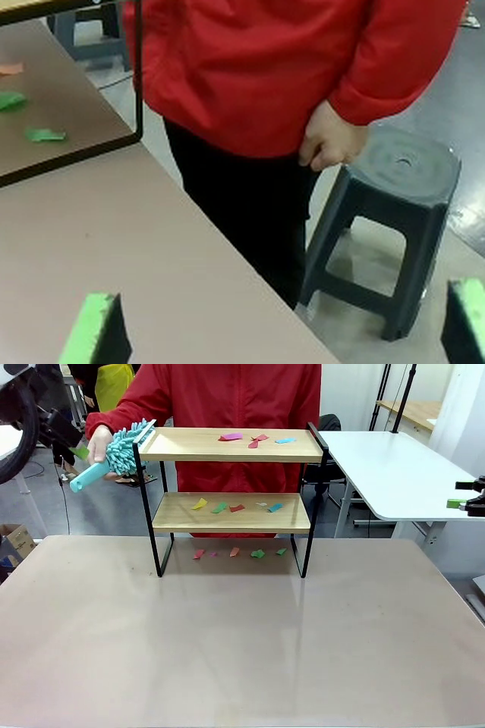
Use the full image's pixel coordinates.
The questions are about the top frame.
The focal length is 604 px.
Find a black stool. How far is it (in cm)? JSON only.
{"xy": [386, 212], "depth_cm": 126.5}
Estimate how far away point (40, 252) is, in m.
0.444
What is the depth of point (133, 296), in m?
0.424
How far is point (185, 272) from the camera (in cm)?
44.9
